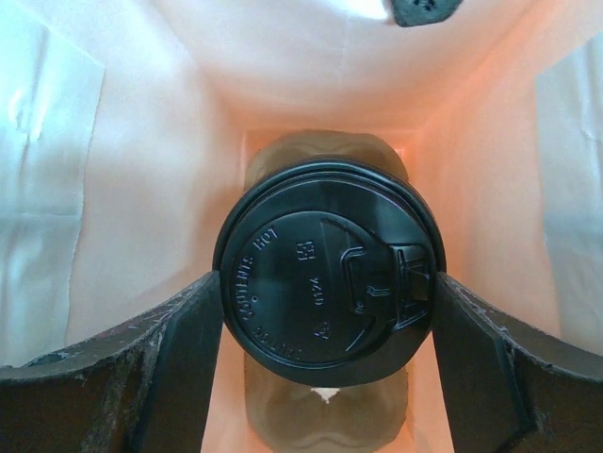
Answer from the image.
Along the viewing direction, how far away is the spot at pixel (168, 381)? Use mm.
approximately 97 mm
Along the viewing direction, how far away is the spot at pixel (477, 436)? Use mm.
approximately 97 mm
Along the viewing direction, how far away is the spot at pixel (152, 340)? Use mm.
approximately 91 mm
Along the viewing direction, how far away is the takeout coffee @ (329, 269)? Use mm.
approximately 138 mm
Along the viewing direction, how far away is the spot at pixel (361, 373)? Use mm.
approximately 142 mm
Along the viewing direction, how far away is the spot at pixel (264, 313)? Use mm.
approximately 143 mm
